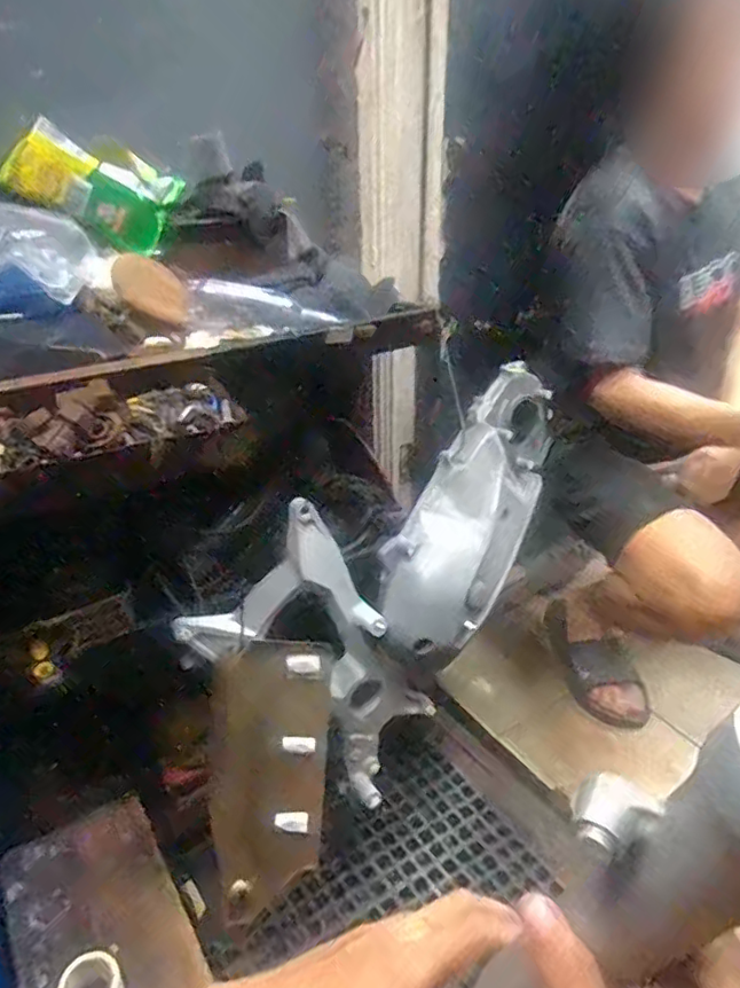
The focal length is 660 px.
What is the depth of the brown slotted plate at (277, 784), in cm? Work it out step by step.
Edges: (259, 641), (248, 925)
Real span ≈ 32.2 cm
Apparent span = √((259 − 248)² + (925 − 641)²) = 284 px
Distance from the camera = focal length × real span / apparent span = 660 × 32.2 / 284 = 74.8 cm
